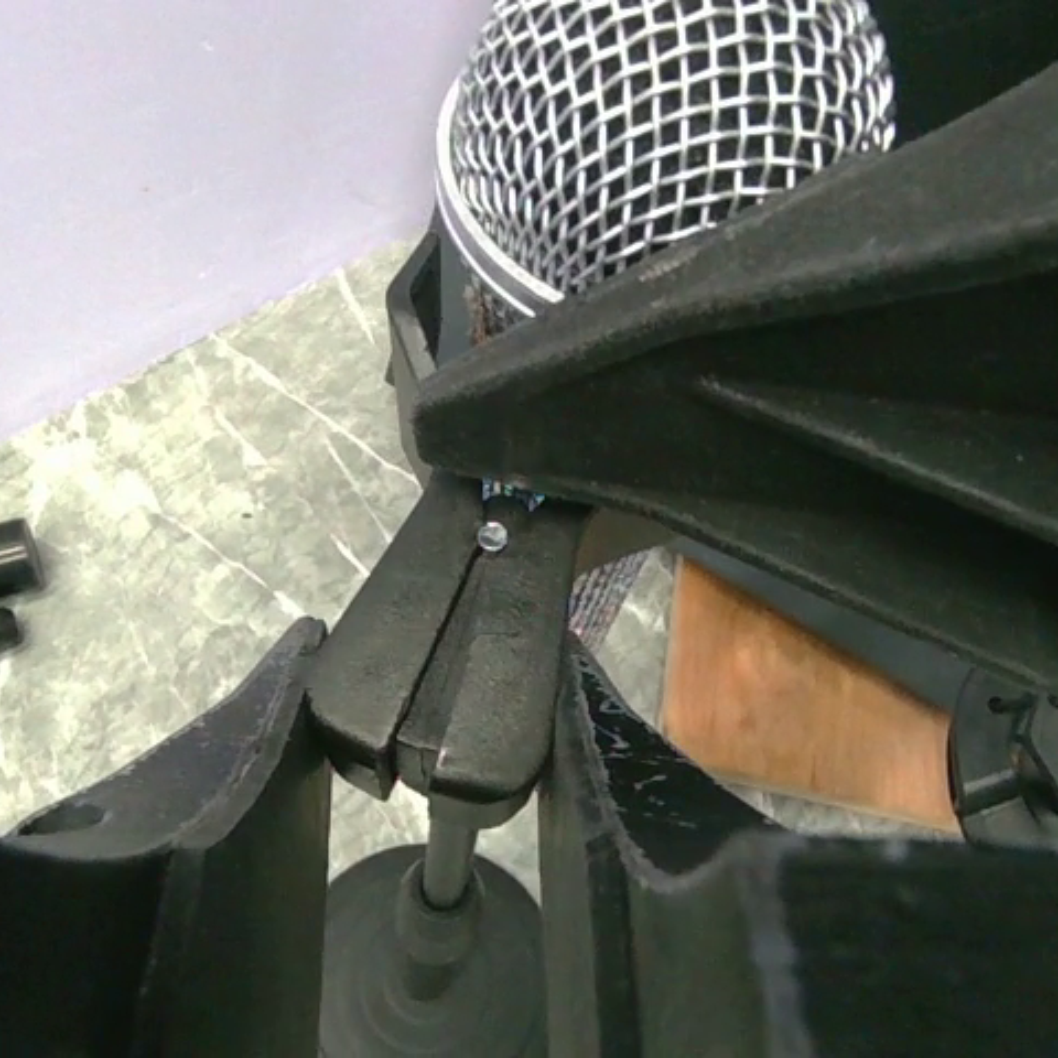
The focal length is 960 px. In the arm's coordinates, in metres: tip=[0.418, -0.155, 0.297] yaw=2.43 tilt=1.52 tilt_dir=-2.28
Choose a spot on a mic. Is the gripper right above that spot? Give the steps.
Mic: pixel (638, 111)
Spot straight below the gripper: (450, 646)
Offset right in the picture: about 0.015 m
Offset up in the picture: about 0.010 m
Picture right, in the arm's axes = (cos(yaw), sin(yaw)) = (cos(2.43), sin(2.43)) = (-0.757, 0.653)
Picture up, in the arm's axes = (-sin(yaw), cos(yaw)) = (-0.653, -0.757)
Move = offset right * picture right + offset up * picture up = 0.015 * (-0.757, 0.653) + 0.010 * (-0.653, -0.757) = (-0.018, 0.002) m
Target = tip + move = (0.418, -0.155) + (-0.018, 0.002) = (0.400, -0.153) m
Length of the move = sqrt((-0.018)^2 + 0.002^2) = 0.018 m
Lined up (within 0.02 m)? 0.018 < 0.02, so yes
